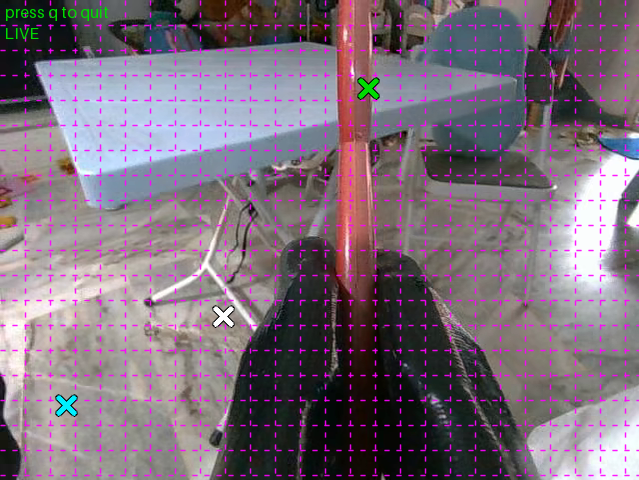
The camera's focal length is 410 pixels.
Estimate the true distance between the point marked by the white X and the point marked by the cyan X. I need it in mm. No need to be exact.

446 millimetres

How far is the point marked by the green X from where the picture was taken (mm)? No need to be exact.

99 millimetres

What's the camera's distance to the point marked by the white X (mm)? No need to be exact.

1246 millimetres

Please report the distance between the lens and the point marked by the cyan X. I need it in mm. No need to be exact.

979 millimetres

